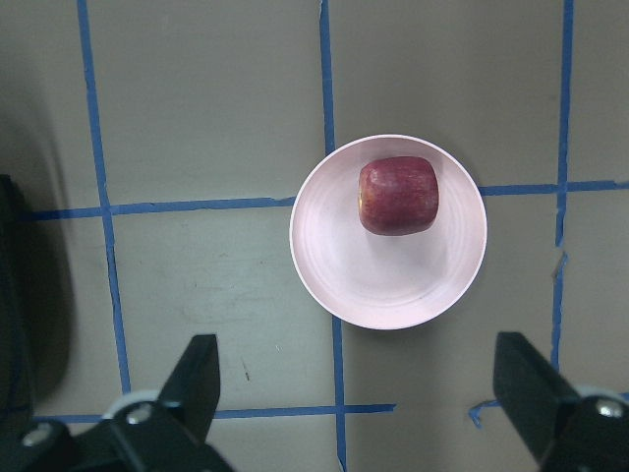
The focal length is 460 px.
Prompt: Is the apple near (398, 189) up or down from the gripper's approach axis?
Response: Up

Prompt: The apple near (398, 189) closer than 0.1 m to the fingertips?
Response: No

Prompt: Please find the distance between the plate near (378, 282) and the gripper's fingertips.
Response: Around 33.1 cm

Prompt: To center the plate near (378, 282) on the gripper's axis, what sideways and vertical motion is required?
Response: 4.1 cm to the right, then 7.9 cm down

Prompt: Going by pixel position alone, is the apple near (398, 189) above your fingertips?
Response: Yes

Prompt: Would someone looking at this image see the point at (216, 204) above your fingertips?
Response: Yes

